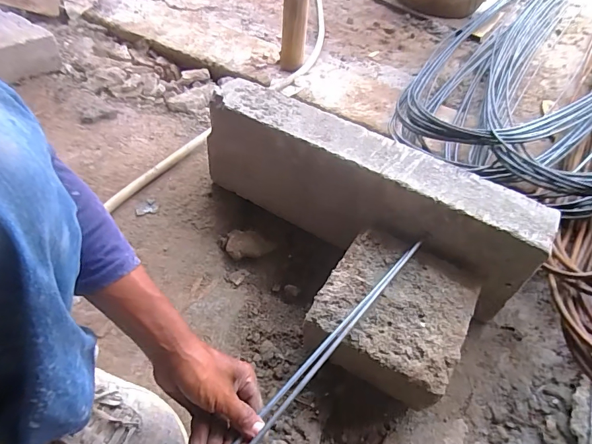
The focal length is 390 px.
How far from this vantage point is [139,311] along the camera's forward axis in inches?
15.87

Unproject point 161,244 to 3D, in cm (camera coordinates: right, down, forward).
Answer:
(-24.4, 4.0, 70.6)

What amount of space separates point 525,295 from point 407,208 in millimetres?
319

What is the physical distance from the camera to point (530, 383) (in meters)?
0.601

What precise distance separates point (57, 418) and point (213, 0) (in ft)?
5.049

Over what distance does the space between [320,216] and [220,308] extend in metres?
0.244

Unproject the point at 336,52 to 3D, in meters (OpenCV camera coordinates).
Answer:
(0.137, -0.570, 1.309)

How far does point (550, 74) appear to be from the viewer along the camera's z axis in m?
1.382

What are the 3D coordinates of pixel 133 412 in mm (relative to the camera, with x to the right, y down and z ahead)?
(-195, 230, 470)

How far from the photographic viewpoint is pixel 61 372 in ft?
0.936

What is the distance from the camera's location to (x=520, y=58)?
1383mm

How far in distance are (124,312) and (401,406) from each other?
1.331ft

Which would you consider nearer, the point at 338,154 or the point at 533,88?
the point at 338,154

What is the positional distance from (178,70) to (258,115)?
620mm

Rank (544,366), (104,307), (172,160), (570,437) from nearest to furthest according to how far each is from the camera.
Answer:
(104,307) < (570,437) < (544,366) < (172,160)

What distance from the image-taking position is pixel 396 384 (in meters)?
0.526

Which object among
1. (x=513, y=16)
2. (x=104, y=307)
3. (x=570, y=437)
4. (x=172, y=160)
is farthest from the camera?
(x=513, y=16)

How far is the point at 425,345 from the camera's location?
50.8 centimetres

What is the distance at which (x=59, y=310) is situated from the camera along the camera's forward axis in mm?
243

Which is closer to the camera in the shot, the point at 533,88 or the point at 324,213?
the point at 324,213

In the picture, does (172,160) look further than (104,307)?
Yes

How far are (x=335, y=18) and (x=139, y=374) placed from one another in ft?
4.619

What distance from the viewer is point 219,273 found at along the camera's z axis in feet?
2.220
